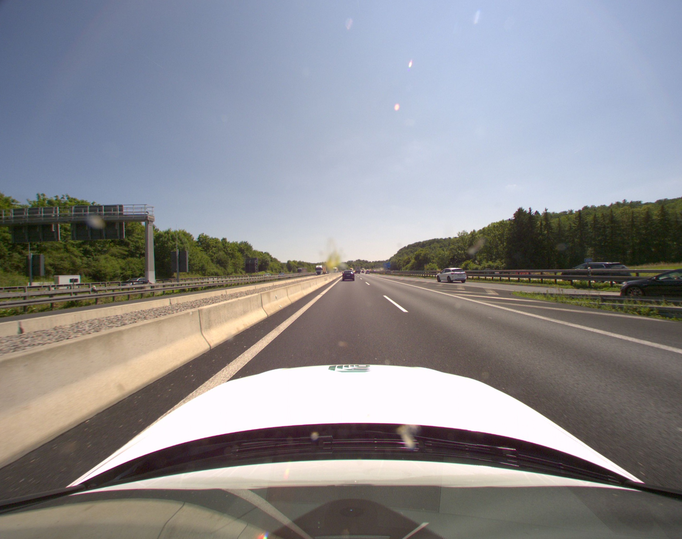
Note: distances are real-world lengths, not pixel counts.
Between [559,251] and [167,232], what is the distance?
9720cm

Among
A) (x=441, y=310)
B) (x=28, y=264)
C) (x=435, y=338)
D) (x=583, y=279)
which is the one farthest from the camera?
(x=28, y=264)

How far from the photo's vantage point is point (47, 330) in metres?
4.31

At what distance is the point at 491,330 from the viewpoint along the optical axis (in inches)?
242

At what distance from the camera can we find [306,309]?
9983 millimetres

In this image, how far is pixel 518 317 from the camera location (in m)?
7.98

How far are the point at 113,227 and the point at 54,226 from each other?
625 centimetres

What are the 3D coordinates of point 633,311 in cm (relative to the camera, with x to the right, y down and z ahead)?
(962, 143, 854)

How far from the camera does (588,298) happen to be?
11.5 metres

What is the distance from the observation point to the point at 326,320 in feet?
25.1

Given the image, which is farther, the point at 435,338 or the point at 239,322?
the point at 239,322

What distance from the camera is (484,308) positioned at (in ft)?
31.3

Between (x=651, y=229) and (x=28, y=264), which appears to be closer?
(x=28, y=264)

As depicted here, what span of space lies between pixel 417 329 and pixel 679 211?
9042cm

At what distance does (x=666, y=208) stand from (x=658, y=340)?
8751 centimetres

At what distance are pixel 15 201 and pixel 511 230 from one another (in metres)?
104

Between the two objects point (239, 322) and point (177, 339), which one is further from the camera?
point (239, 322)

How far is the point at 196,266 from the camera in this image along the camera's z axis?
67.5 meters

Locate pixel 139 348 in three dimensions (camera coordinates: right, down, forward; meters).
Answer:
(-2.94, 1.13, 3.63)

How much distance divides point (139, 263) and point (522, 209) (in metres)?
100

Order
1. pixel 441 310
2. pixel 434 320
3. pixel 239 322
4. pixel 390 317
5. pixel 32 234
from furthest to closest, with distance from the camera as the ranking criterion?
pixel 32 234, pixel 441 310, pixel 390 317, pixel 434 320, pixel 239 322

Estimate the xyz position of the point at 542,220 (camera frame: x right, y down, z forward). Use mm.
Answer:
(56008, -13428, 72490)

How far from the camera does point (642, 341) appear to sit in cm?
508
